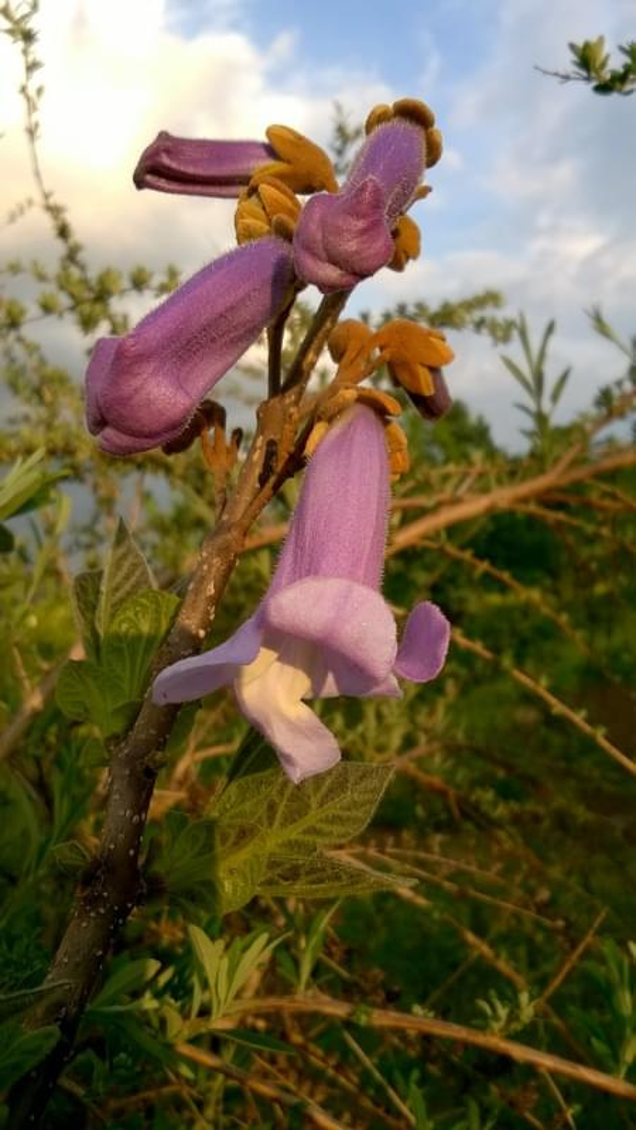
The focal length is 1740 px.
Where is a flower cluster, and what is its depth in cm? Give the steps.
Pixel: (346, 421)
Endpoints: (284, 127), (307, 771)
Size in the image = √((307 - 284)² + (771 - 127)²) = 644 px
Real size ≈ 9.6 cm
Distance = focal length · real size / size in the image = 1740 · 9.6 / 644 = 25.9 cm
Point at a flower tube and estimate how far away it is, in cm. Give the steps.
Pixel: (322, 610)
Endpoints: (274, 749), (382, 424)
Size in the image = √((382 - 274)² + (749 - 424)²) = 342 px
Real size ≈ 4.9 cm
Distance = focal length · real size / size in the image = 1740 · 4.9 / 342 = 24.9 cm
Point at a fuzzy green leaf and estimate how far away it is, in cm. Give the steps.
Pixel: (305, 805)
Endpoints: (218, 817), (382, 794)
Size in the image = √((382 - 218)² + (817 - 794)²) = 166 px
Real size ≈ 2.5 cm
Distance = focal length · real size / size in the image = 1740 · 2.5 / 166 = 26.2 cm
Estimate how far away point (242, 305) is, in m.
0.263
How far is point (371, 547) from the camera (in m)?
0.265
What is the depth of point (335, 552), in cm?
26.0
